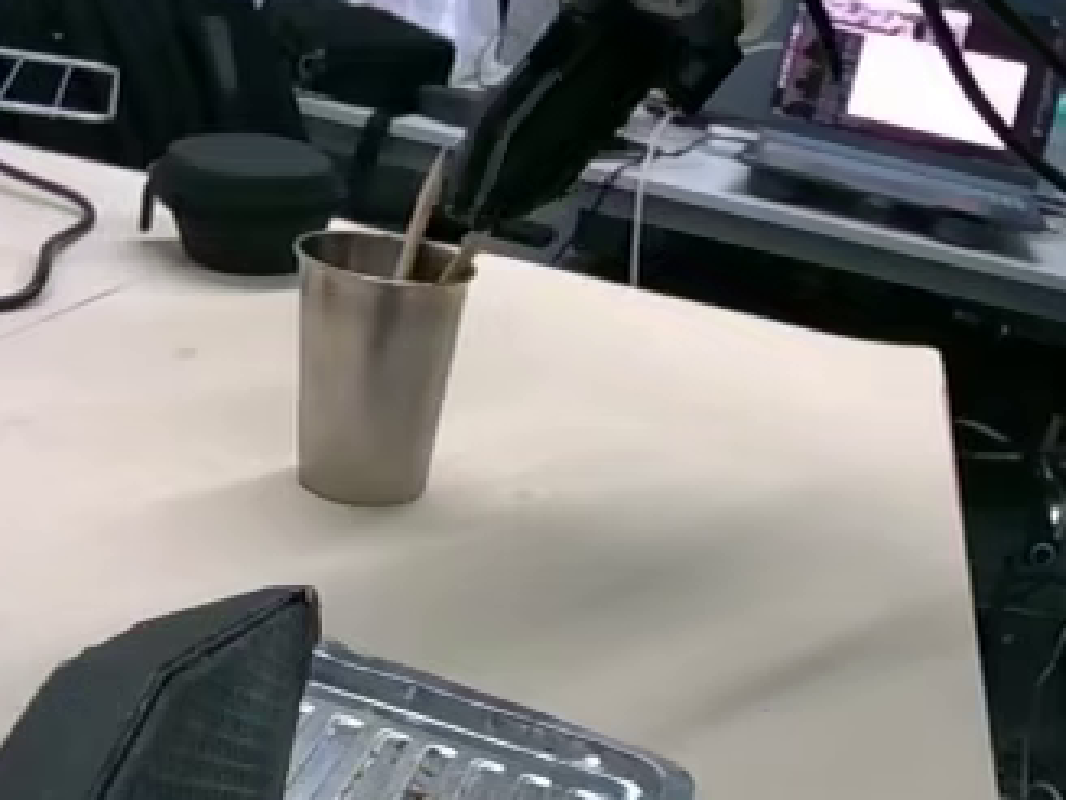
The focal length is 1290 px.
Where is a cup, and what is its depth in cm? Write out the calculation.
Position in the image: (378, 330)
Edges: (381, 235), (381, 505)
Span in pixels = 505 − 235 = 270 px
Actual span ≈ 9.3 cm
Distance = focal length × actual span ÷ span in pixels = 1290 × 9.3 ÷ 270 = 44.4 cm
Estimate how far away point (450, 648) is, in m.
0.373
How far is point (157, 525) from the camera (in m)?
0.408
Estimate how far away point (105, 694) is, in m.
0.073
